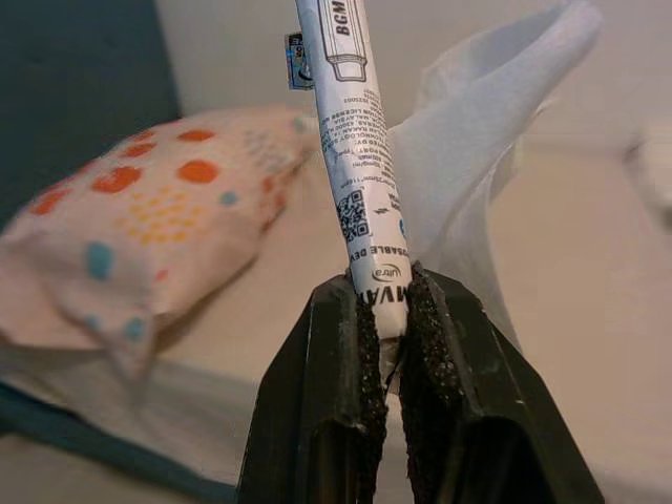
Question: how far away is the QR code @ x=354, y=214 from the camera in this shot
Roughly is fine.
Answer: Around 96 mm.

Question: Tell me the distance between the spot at pixel x=116, y=362 and the spot at pixel x=230, y=164. Roughly is fine.
Answer: 349 mm

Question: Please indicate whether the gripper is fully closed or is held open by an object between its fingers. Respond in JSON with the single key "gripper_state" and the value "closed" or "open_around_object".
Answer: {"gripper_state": "open_around_object"}

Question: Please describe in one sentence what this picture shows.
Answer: A black two-fingered gripper holds a slender white item with printed text above a pale surface, with a spotted pillow and a white sheet of thin material in the blurred background.

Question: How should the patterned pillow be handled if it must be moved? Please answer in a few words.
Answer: Grasp the soft fabric gently.

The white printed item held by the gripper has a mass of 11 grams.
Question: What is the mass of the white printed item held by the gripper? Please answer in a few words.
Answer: 11 grams.

